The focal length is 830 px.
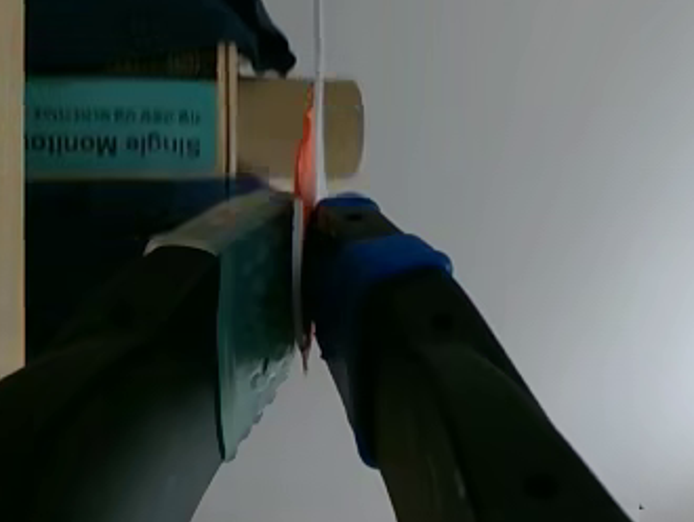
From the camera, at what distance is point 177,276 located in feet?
0.31

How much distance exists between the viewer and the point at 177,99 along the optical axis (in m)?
0.57

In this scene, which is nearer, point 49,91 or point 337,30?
point 49,91

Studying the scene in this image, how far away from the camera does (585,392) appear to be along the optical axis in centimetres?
173.2

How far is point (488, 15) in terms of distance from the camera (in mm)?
1040

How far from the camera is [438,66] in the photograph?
3.608 ft

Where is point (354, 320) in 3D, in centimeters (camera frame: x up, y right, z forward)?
(-0.7, 0.1, 10.3)

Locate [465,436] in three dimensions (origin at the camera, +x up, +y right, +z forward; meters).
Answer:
(-0.015, 0.011, 0.073)

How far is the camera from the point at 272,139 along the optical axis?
2.025ft

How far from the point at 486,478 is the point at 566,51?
1091 millimetres

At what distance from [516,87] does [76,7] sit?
0.74 metres

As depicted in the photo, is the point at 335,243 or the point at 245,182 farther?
the point at 245,182

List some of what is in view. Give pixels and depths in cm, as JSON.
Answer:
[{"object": "paddle", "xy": [318, 17], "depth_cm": 104.5}]

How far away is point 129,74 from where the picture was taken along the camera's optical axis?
21.87 inches

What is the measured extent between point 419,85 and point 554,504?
3.592 ft

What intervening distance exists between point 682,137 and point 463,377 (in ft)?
4.01

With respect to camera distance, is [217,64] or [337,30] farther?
[337,30]

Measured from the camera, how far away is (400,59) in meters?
1.09
